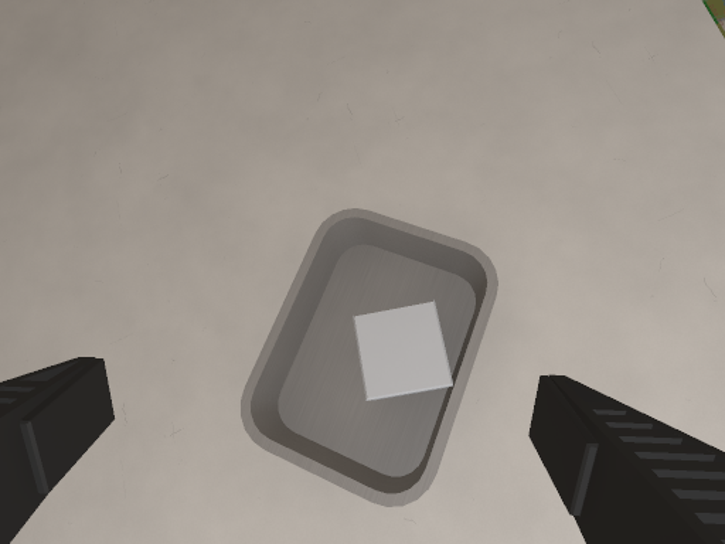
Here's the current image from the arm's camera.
**Question:** Looking at this photo, is the block @ (401, 350) or the tray @ (323, 367) farther from where the picture was taken?
**Answer:** tray

**Question:** Looking at this photo, is point (632, 221) or point (210, 7) farther from where the picture was taken?
**Answer:** point (210, 7)

**Question:** Looking at this photo, is point (288, 132) or point (169, 531) farther from where the picture was taken?
**Answer:** point (288, 132)

**Question:** Looking at this photo, is point (248, 26) or point (586, 57) farther from where the picture was taken?
**Answer:** point (248, 26)

**Question:** What's the distance from my viewpoint to point (132, 199), in centimetres?
**Answer:** 27.6

**Question:** The block @ (401, 350) and the tray @ (323, 367): distance, in centimetres?
**Answer:** 5.8

**Question:** How far off is point (586, 57) from point (288, 132), in centimetres?
**Answer:** 19.6

**Question:** For the log: distance between point (632, 221) and point (169, 531), in centimetres?
**Answer:** 29.6

